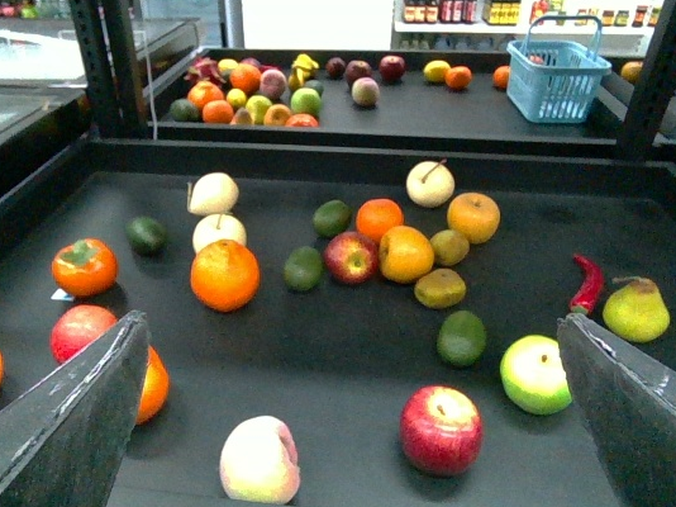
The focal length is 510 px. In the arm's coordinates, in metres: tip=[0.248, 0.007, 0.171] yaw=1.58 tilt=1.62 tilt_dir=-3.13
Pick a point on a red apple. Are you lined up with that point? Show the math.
Red apple: pixel (442, 429)
Where the gripper would land, going straight down: below the image
Offset right in the image ≈ 0.110 m
Offset up in the image ≈ 0.264 m
Image right, in the arm's axes = (cos(yaw), sin(yaw)) = (cos(1.58), sin(1.58)) = (-0.009, 1.000)
Image up, in the arm's axes = (-sin(yaw), cos(yaw)) = (-1.000, -0.009)
Move = offset right · image right + offset up · image up = 0.110 · (-0.009, 1.000) + 0.264 · (-1.000, -0.009) = (-0.265, 0.108) m
Target = tip + move = (0.248, 0.007) + (-0.265, 0.108) = (-0.017, 0.115) m
Length of the move = √((-0.265)² + 0.108²) = 0.286 m
Lined up (within 0.02 m)? 0.286 ≥ 0.02, so no
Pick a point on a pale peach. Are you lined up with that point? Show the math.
Pale peach: pixel (260, 460)
Where the gripper would land, going straight down: below the image
Offset right in the image ≈ -0.065 m
Offset up in the image ≈ 0.229 m
Image right, in the arm's axes = (cos(yaw), sin(yaw)) = (cos(1.58), sin(1.58)) = (-0.009, 1.000)
Image up, in the arm's axes = (-sin(yaw), cos(yaw)) = (-1.000, -0.009)
Move = offset right · image right + offset up · image up = -0.065 · (-0.009, 1.000) + 0.229 · (-1.000, -0.009) = (-0.228, -0.067) m
Target = tip + move = (0.248, 0.007) + (-0.228, -0.067) = (0.020, -0.060) m
Length of the move = √((-0.228)² + (-0.067)²) = 0.238 m
Lined up (within 0.02 m)? 0.238 ≥ 0.02, so no
